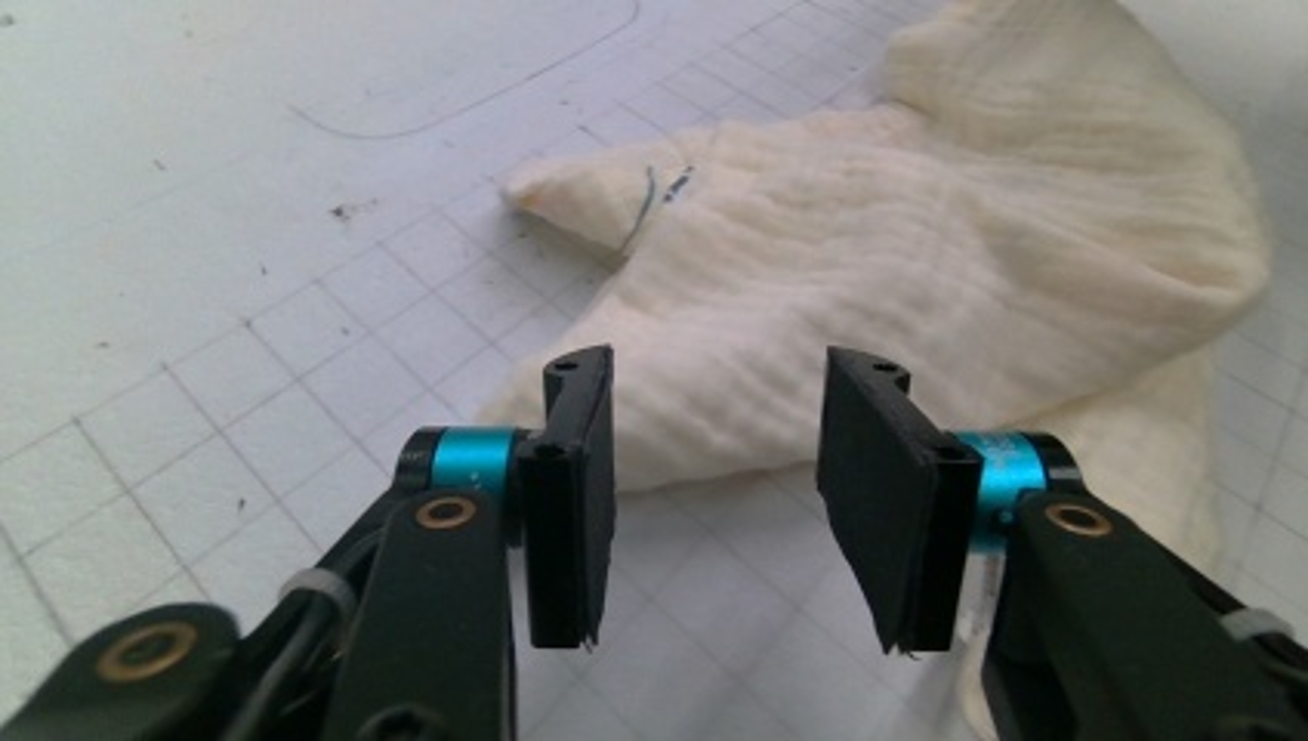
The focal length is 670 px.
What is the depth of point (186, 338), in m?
0.16
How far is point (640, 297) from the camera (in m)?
0.17
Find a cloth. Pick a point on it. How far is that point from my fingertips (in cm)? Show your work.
Where the fingertips would meet: pixel (711, 414), depth: about 11.4 cm
Cloth: pixel (927, 245), depth: about 17.5 cm
Forward = object depth - fingertip depth = 17.5 - 11.4 = 6.1 cm
Right of the fingertips: about 6.2 cm
Down from the fingertips: about -4.0 cm
Total distance = sqrt(forward^2 + right^2 + down^2) = sqrt(6.1^2 + 6.2^2 + (-4.0)^2) = 9.6 cm
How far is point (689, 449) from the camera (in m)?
0.14
